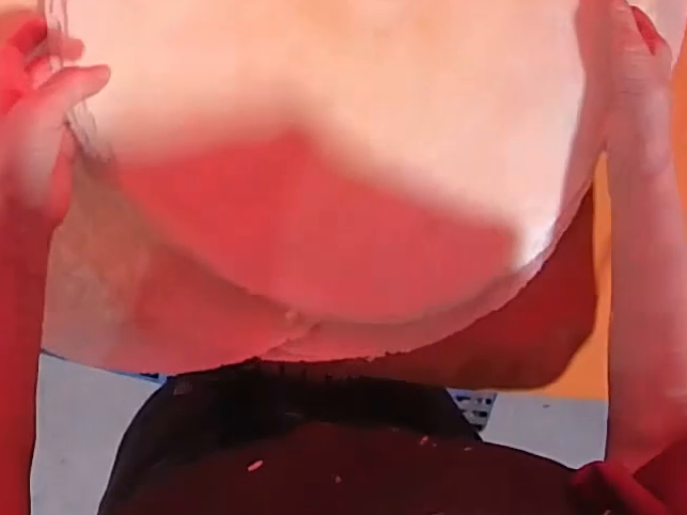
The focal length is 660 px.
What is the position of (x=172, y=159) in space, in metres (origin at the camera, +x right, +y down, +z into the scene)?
(-0.101, -0.058, 0.376)

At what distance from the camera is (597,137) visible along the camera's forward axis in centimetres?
42.9

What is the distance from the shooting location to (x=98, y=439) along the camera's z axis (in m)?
1.151

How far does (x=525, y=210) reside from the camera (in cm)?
44.2

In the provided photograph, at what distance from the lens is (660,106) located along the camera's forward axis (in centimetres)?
39.2

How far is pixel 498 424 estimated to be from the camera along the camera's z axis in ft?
4.316

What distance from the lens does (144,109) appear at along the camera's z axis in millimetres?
365

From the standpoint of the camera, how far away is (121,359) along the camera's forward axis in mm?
394

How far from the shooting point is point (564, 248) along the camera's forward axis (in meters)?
0.462

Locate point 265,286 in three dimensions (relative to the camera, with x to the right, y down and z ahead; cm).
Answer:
(-4.7, 1.7, 40.2)

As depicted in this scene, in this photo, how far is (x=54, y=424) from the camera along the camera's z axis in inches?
44.88

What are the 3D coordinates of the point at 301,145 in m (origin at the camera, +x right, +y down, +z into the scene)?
(-0.025, -0.068, 0.396)
